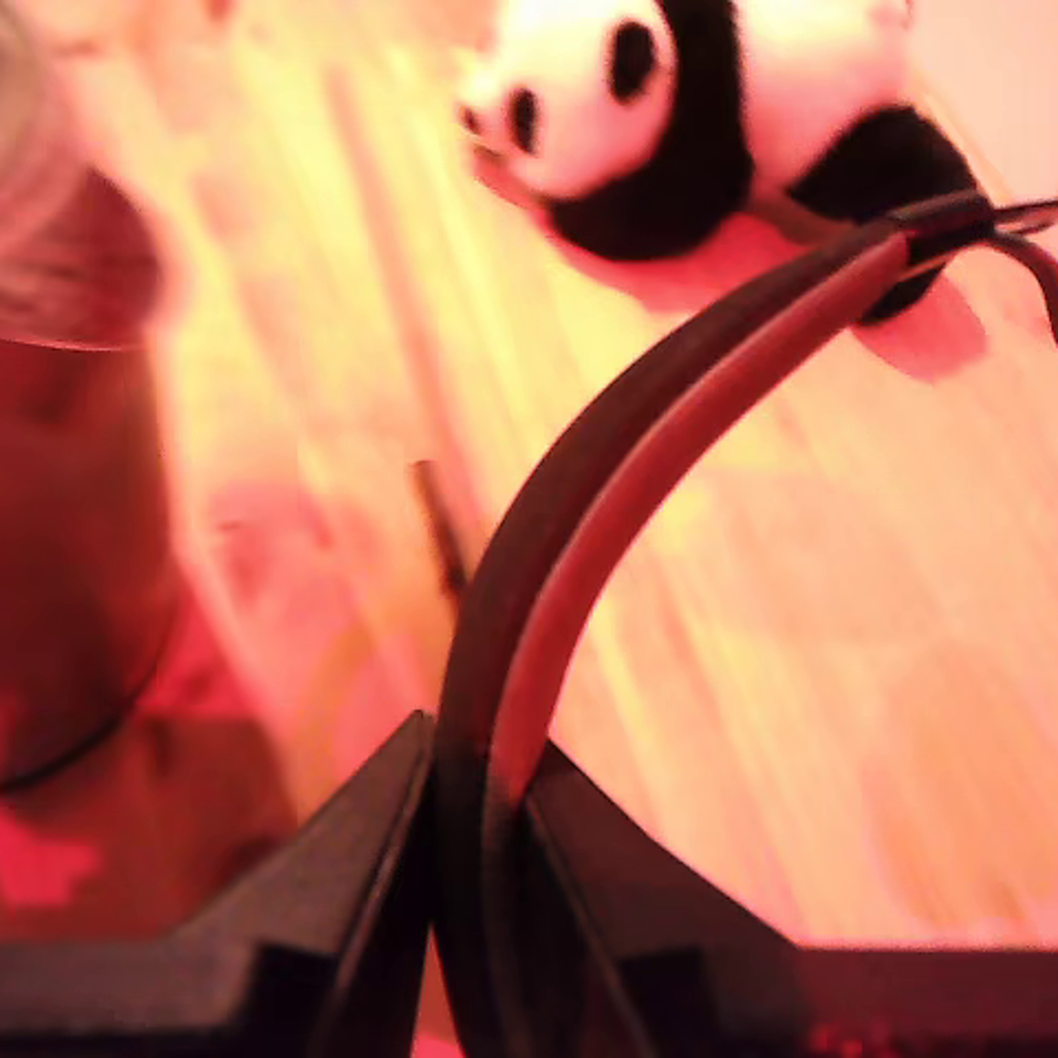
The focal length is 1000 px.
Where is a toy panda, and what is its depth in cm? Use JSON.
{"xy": [646, 120], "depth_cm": 31.6}
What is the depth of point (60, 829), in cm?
35.3
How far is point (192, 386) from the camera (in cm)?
41.6
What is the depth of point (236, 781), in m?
0.358
